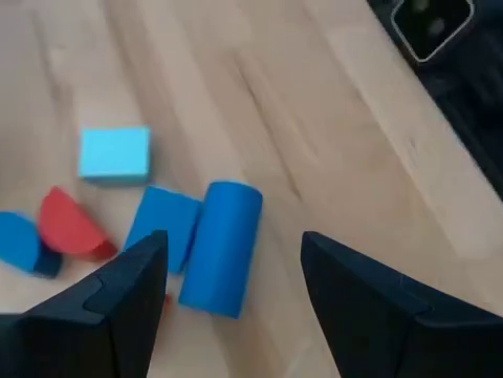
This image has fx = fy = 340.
open gripper how much for the cyan block at (113, 156), in m?
0.037

The blue cylinder less wide than 0.014 meters? (yes/no)
no

how long is the blue cylinder actually, not in the image
Give it in m.
0.060

